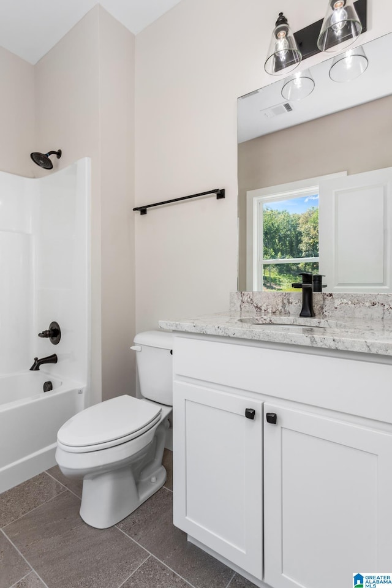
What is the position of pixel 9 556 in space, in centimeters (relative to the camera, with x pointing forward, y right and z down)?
(121, -73, 102)

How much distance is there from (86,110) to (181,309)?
4.62ft

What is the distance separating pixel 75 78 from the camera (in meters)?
2.05

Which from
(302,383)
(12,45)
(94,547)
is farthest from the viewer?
(12,45)

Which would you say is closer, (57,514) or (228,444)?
(228,444)

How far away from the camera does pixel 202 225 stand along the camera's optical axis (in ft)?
5.85

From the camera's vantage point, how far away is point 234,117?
1649 mm

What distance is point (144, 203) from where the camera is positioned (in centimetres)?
209

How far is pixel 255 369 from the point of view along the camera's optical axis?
982 millimetres

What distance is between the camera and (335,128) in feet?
4.48

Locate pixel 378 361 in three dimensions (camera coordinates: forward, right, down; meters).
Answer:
(0.77, 0.46, 0.17)

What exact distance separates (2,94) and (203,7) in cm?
154

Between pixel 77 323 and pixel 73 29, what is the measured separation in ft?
6.37

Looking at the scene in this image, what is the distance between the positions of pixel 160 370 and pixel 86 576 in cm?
86

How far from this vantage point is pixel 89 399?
1.95 metres

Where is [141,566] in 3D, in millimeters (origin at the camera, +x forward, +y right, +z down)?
(1160, -203, 1020)

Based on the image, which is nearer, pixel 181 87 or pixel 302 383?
pixel 302 383

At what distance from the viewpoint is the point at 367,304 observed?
1.29 metres

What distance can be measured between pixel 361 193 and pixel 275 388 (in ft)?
3.03

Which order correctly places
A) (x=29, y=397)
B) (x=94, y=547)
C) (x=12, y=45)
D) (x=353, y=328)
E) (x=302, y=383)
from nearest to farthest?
(x=302, y=383) → (x=353, y=328) → (x=94, y=547) → (x=29, y=397) → (x=12, y=45)

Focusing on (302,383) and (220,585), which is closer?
(302,383)

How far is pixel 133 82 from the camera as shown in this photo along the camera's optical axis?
2119mm

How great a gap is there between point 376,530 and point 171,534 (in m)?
0.87
